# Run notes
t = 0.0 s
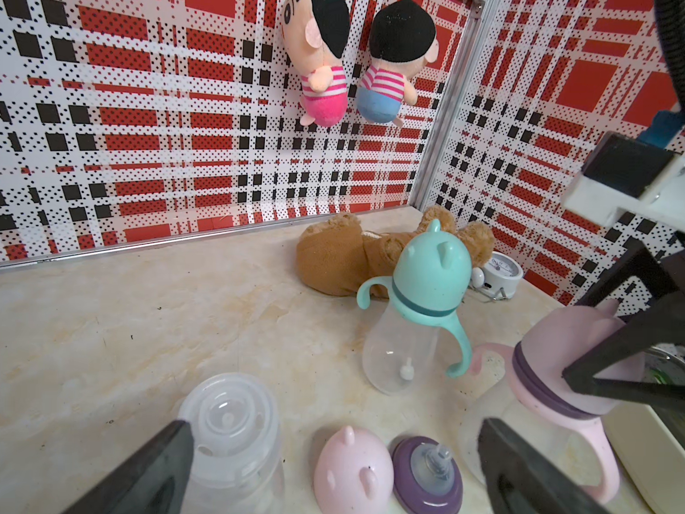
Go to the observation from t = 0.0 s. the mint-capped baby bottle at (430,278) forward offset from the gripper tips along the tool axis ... 16.7 cm.
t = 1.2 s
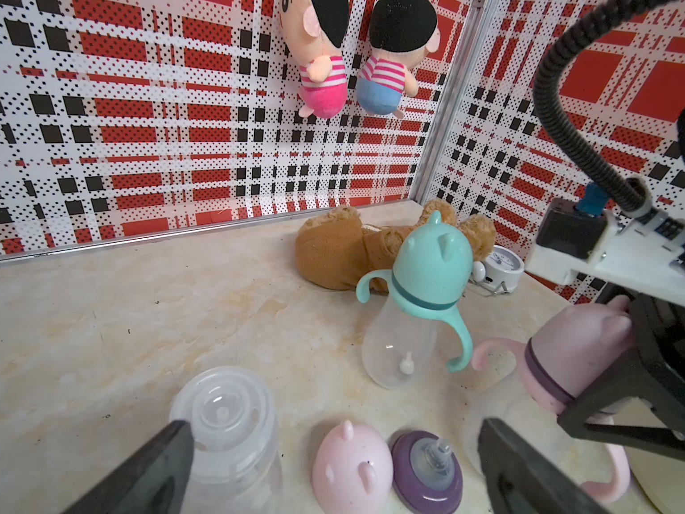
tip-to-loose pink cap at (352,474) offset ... 1.4 cm to the right, 14.6 cm down and 7.3 cm forward.
